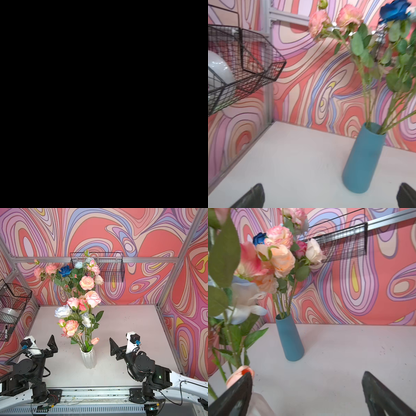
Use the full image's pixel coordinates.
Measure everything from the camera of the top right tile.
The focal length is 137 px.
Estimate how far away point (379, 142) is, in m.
0.376
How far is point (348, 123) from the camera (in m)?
0.729
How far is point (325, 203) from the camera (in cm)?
40.2
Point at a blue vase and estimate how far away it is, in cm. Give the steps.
Location: (364, 159)
Edge pixels: (351, 191), (376, 123)
Size in pixels = √((376 - 351)² + (191 - 123)²) = 72 px
True size ≈ 22.3 cm
Distance = focal length · true size / size in pixels = 137 · 22.3 / 72 = 42.4 cm
